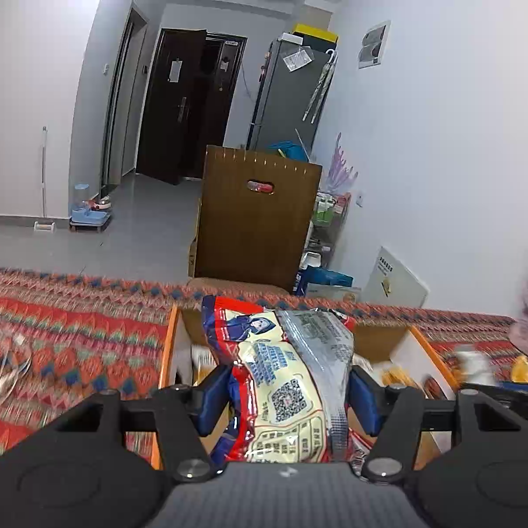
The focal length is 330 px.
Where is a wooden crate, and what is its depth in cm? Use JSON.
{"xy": [258, 211], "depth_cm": 105.8}
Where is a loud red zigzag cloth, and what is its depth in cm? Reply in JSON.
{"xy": [51, 316], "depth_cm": 37.2}
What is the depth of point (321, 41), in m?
2.254
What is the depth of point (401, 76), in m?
1.391
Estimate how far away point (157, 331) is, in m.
0.416
